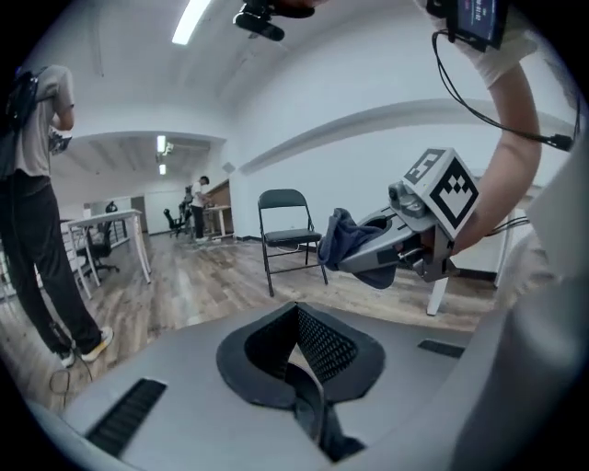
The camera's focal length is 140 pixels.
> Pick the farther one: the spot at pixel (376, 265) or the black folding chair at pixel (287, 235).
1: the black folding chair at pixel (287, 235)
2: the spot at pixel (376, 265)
1
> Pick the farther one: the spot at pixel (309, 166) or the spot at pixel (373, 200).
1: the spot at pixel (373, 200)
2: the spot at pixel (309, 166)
2
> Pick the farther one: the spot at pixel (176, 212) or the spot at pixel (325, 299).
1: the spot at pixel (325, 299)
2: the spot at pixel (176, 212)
2
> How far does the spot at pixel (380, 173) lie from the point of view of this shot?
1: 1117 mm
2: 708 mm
1
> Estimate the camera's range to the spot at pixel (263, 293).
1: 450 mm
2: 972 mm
2
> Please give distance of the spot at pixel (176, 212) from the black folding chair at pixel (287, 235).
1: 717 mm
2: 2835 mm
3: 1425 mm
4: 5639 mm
4
